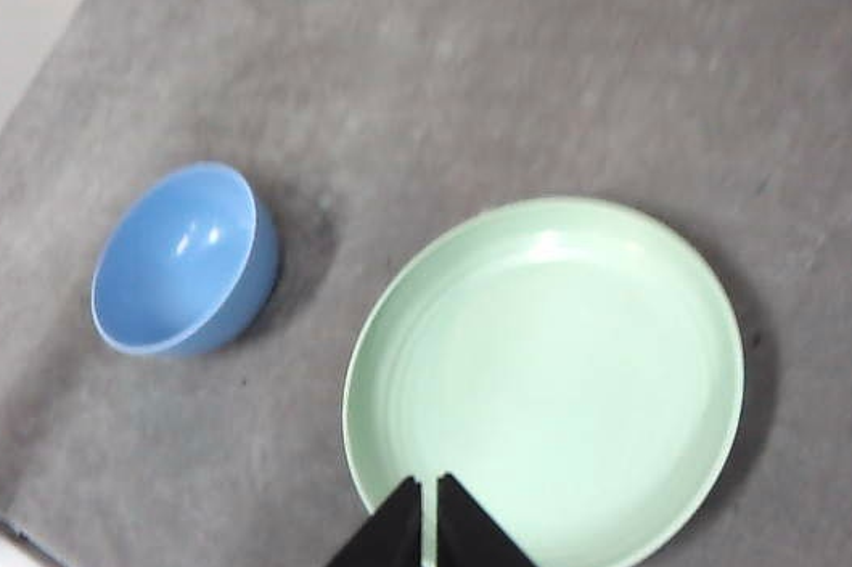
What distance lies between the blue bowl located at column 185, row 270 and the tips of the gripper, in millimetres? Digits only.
438
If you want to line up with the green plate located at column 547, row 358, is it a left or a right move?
right
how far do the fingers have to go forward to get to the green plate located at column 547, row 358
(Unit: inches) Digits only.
9.2
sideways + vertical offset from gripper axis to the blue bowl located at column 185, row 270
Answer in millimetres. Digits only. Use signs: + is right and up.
(-172, -79)
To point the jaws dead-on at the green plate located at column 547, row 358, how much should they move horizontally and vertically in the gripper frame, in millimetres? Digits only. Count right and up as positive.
(62, -77)
